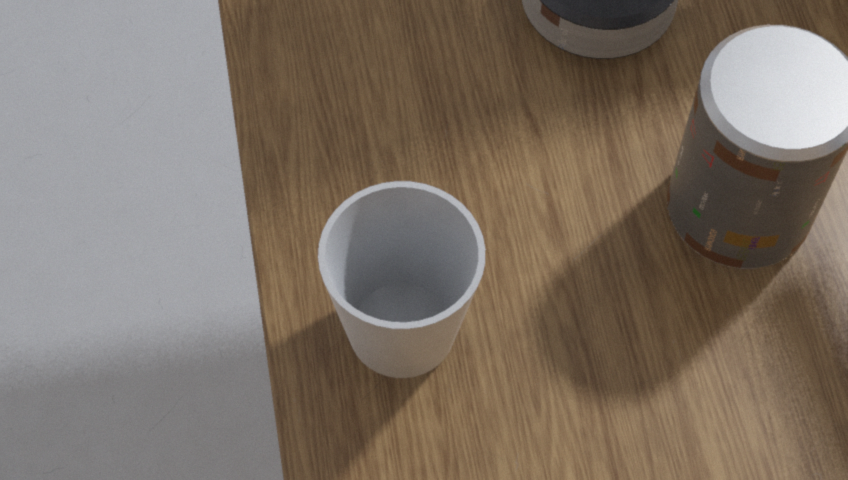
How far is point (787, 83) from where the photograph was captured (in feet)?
2.302

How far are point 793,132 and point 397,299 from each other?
0.677 ft

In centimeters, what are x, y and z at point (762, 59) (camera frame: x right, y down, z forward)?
(15.3, -8.2, 70.8)

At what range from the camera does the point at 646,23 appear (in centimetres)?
81.7

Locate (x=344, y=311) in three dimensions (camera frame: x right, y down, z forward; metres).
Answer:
(-0.035, 0.031, 0.686)

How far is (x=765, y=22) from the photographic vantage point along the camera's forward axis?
33.62 inches

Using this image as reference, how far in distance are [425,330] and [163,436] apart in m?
0.835

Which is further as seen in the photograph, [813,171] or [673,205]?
[673,205]

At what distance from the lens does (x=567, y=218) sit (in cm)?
79.3

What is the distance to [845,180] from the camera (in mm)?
806

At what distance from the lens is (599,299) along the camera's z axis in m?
0.772

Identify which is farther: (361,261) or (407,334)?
(361,261)

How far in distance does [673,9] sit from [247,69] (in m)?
0.229

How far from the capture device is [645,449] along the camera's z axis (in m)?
0.734

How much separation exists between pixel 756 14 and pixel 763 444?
0.251 meters

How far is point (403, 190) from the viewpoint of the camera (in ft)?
2.336

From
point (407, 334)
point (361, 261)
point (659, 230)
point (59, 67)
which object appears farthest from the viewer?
point (59, 67)
